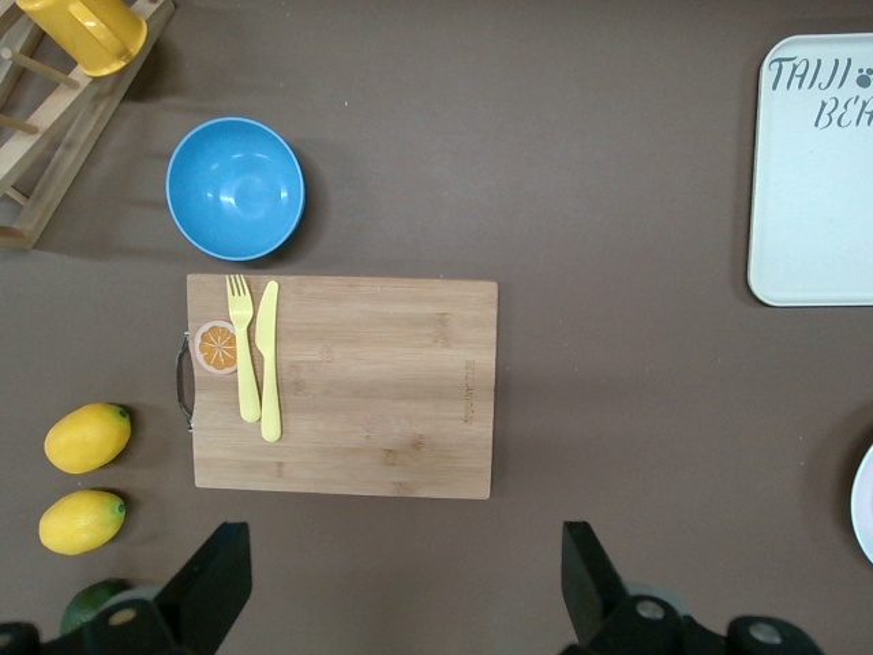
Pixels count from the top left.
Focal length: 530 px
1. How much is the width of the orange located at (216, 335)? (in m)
0.044 m
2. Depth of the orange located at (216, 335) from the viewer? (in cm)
55.1 cm
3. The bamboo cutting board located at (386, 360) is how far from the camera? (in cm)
55.4 cm
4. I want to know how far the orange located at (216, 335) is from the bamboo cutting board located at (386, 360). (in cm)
18.0 cm
